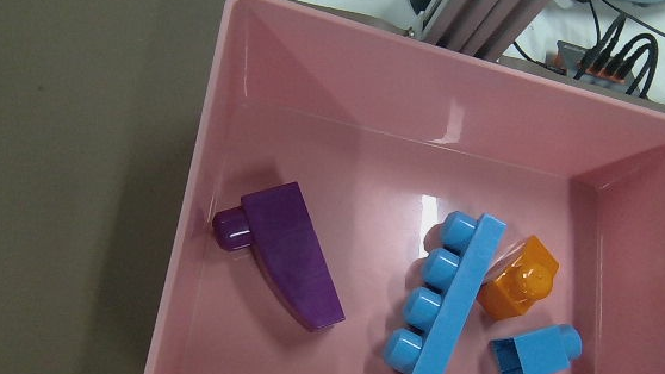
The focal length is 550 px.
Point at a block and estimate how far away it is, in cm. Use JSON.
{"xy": [436, 311], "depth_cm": 36.7}
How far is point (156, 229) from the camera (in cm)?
35.8
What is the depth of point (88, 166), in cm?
35.4
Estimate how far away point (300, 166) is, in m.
0.392
